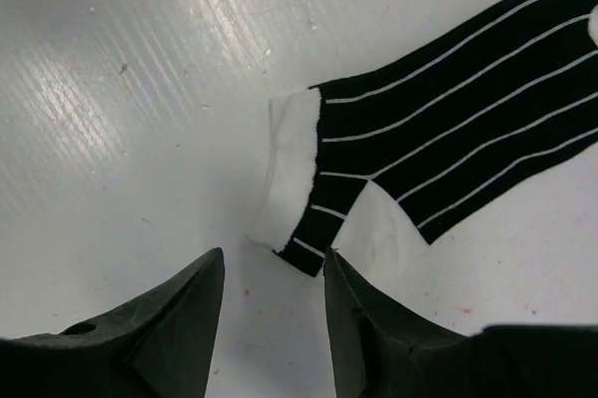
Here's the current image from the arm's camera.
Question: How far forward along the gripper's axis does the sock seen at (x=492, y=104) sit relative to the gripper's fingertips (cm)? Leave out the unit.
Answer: 6.9

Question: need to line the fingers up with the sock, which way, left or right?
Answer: right

